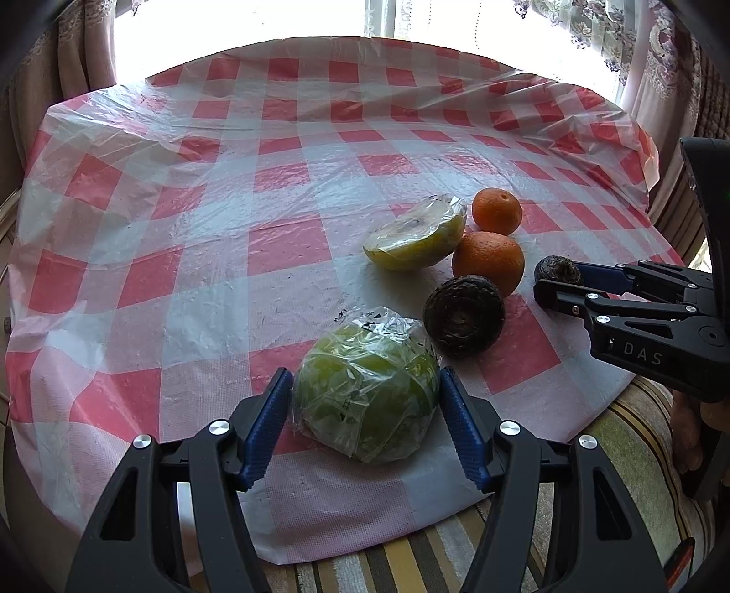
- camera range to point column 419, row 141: 341 millimetres
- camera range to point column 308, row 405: 96 millimetres
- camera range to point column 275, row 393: 95 millimetres
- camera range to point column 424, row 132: 372 millimetres
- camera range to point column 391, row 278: 172 millimetres
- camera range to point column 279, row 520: 86 millimetres
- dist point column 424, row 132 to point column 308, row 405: 423 millimetres
